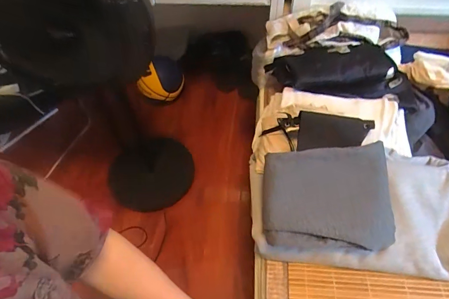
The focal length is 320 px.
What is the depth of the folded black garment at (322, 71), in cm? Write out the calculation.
Edge pixels: (270, 74), (395, 64)
Physical size: about 29.9 cm
Size in pixels = sqrt((395 - 270)^2 + (74 - 64)^2) = 125 px
Distance = focal length * physical size / size in pixels = 320 * 29.9 / 125 = 76.5 cm
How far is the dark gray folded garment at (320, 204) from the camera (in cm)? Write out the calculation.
Edge pixels: (261, 196), (390, 197)
Physical size: about 22.8 cm
Size in pixels = sqrt((390 - 261)^2 + (197 - 196)^2) = 129 px
Distance = focal length * physical size / size in pixels = 320 * 22.8 / 129 = 56.6 cm
